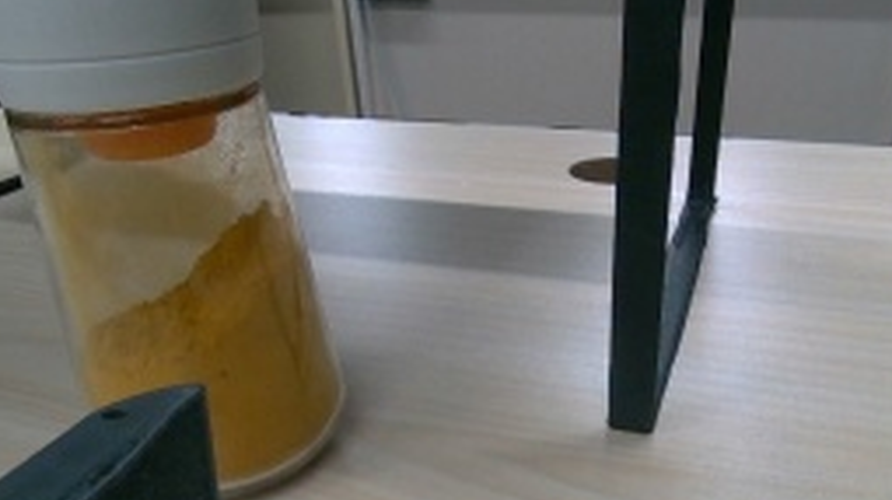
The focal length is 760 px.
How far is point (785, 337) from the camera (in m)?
0.172
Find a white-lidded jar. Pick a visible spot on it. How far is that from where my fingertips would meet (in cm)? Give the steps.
Where the fingertips would meet: at (564, 401), depth ≈ 11.2 cm
White-lidded jar: at (110, 19), depth ≈ 8.6 cm
Forward = object depth - fingertip depth = 8.6 - 11.2 = -2.6 cm
Right of the fingertips ≈ -5.4 cm
Down from the fingertips ≈ -4.5 cm
Straight-line distance = sqrt(forward^2 + right^2 + down^2) = sqrt((-2.6)^2 + (-5.4)^2 + (-4.5)^2) = 7.5 cm
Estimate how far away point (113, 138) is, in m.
0.094
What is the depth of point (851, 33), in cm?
105.1
